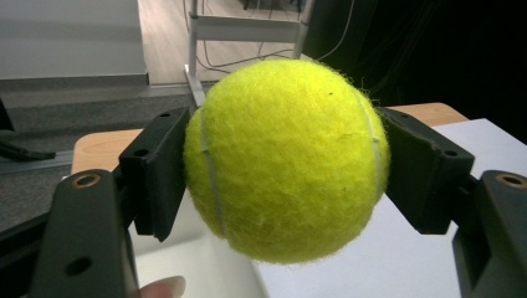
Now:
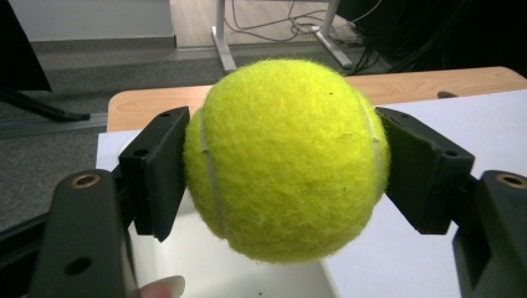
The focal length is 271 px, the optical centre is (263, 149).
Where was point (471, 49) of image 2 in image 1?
[421, 84]
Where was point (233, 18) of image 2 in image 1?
[205, 56]
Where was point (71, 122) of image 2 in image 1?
[34, 161]
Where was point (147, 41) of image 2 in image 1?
[119, 79]
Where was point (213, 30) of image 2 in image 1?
[185, 68]
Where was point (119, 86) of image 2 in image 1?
[89, 123]
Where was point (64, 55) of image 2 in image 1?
[29, 92]
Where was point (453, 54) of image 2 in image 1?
[406, 88]
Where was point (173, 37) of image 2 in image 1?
[145, 75]
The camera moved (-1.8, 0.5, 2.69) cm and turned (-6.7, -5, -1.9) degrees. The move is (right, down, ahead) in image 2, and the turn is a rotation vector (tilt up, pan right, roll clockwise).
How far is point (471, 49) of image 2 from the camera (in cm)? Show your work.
Match in image 1: (421, 84)
Lens distortion: small
Without the rotation = (421, 84) rotated by (6.7, 5, 1.9) degrees = (464, 51)
Disparity in x = 464 − 471 = -7 px, too small to triangulate
Depth by eye ≈ 135.3 cm
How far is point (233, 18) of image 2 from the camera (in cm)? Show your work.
Match in image 1: (205, 56)
Lens distortion: small
Without the rotation = (205, 56) rotated by (6.7, 5, 1.9) degrees = (231, 19)
Disparity in x = 231 − 233 = -2 px, too small to triangulate
Depth by eye ≈ 210.8 cm
